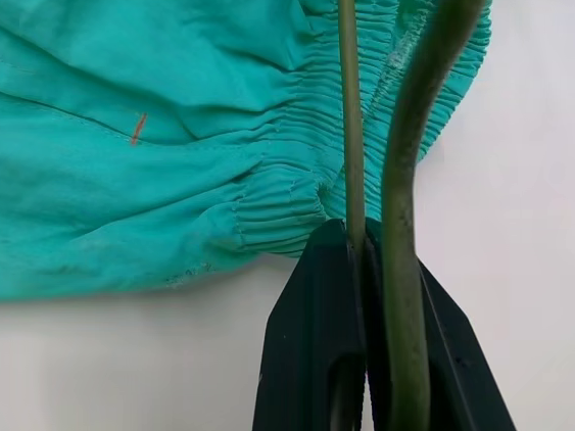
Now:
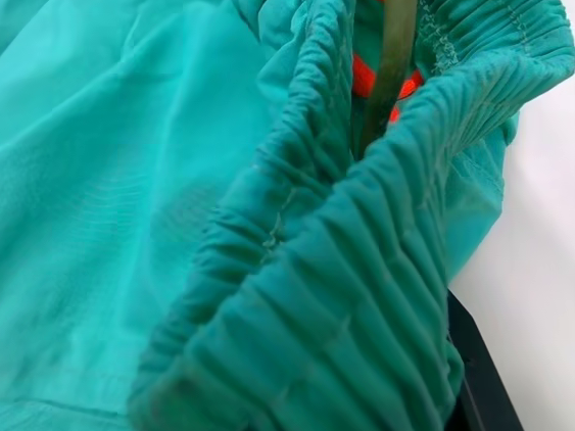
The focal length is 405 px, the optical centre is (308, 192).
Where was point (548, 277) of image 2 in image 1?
out of view
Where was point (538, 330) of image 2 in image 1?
out of view
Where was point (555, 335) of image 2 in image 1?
out of view
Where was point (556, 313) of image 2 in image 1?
out of view
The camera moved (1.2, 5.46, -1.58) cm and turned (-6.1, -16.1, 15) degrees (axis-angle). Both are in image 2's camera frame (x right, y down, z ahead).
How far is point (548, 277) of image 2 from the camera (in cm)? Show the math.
Same point in image 1: out of view, so can't triangulate
Depth ≈ 14.9 cm
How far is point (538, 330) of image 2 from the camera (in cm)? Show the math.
Same point in image 1: out of view, so can't triangulate
Depth ≈ 14.5 cm
